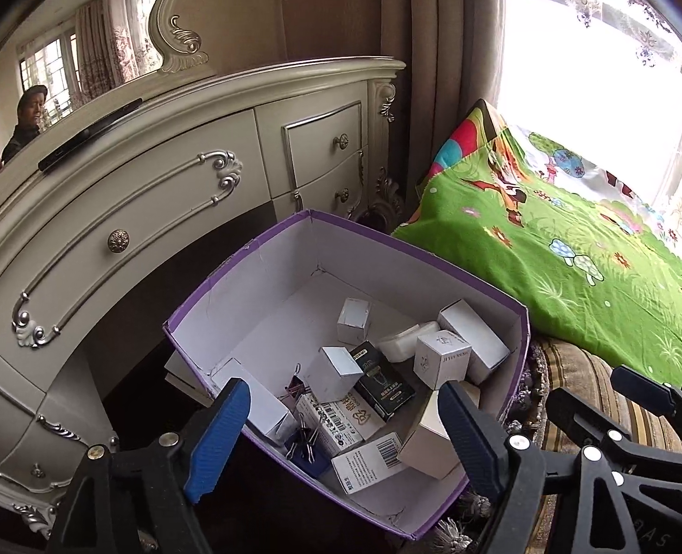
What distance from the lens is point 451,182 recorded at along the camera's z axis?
36.4 cm

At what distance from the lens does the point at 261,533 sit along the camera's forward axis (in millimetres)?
457

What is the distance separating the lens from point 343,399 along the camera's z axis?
0.288m

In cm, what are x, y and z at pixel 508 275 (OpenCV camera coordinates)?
(18.2, -0.5, 27.3)

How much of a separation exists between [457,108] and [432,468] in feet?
2.114

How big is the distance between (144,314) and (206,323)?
60.6cm

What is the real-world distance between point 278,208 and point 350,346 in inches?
9.35

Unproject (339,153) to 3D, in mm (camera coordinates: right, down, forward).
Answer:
(-3, -222, 479)

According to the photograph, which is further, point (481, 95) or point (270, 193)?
point (481, 95)

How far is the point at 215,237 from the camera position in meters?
0.378

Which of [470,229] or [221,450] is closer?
[221,450]

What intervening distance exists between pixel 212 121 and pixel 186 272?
212 millimetres

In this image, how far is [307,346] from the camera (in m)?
0.353

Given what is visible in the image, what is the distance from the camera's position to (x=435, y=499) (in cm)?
16.8

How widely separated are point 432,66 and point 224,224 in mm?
515

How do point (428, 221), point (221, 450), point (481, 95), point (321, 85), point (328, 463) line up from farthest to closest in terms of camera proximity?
point (481, 95), point (321, 85), point (428, 221), point (328, 463), point (221, 450)

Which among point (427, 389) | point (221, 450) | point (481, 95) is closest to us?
point (221, 450)

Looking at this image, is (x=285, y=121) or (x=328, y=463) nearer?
(x=328, y=463)

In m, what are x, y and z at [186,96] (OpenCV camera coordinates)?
(-0.161, -0.195, 0.224)

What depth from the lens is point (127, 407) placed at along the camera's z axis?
0.701m

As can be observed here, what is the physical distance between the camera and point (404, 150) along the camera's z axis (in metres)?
0.627

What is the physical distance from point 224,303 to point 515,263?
34.0 centimetres

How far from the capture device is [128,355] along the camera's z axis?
710 mm
